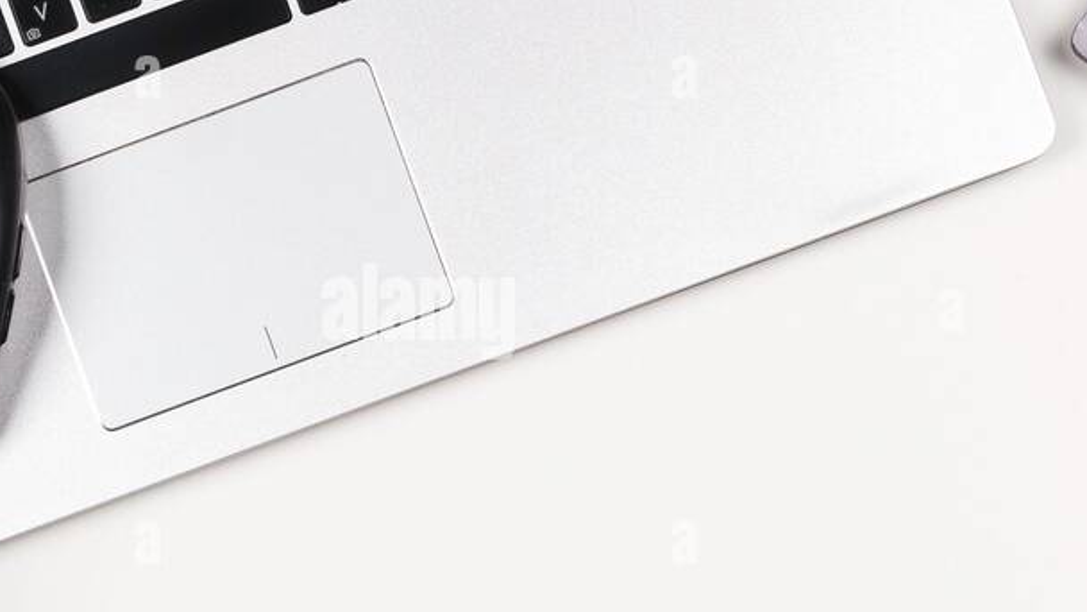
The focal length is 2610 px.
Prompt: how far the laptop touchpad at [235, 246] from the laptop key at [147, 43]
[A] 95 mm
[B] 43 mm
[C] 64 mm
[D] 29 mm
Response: [C] 64 mm

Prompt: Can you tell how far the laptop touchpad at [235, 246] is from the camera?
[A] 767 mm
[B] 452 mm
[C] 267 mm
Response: [A] 767 mm

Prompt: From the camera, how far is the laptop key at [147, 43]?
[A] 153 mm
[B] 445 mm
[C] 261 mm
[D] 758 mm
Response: [D] 758 mm

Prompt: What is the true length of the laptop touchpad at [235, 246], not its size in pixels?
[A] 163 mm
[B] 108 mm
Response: [B] 108 mm

